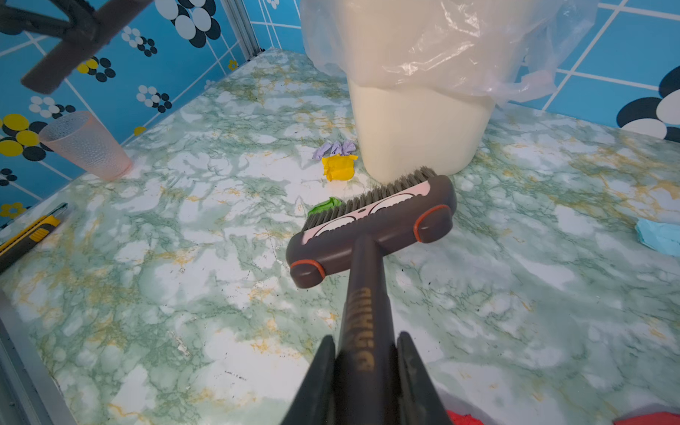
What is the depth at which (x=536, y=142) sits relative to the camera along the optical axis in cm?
38.9

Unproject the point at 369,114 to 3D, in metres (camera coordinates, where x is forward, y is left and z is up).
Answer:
(0.287, -0.036, 0.109)

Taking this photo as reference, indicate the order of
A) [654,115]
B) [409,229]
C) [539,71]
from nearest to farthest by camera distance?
[409,229]
[539,71]
[654,115]

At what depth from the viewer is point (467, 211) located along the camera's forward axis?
1.130 feet

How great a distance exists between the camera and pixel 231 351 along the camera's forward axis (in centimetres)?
30.2

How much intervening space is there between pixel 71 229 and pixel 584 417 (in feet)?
2.369

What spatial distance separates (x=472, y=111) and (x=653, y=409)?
1.033ft

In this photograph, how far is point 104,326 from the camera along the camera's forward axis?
13.77 inches

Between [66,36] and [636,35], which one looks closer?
[66,36]

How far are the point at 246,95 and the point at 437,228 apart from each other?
608 mm

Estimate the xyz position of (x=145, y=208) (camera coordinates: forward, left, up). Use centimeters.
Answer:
(45.5, 32.7, 0.7)

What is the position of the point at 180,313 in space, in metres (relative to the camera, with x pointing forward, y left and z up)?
(0.340, 0.200, -0.120)

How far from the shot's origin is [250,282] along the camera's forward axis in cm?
34.6

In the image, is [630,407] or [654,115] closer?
[630,407]

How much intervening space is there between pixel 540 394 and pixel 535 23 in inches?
12.23

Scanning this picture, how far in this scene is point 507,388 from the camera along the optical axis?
0.234 meters

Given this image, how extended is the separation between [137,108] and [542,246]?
2.808 ft

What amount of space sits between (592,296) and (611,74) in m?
0.331

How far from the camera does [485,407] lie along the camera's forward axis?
0.231 metres

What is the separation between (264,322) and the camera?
0.313 metres

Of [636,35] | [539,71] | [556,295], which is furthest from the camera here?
[636,35]

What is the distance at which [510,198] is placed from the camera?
1.125 feet
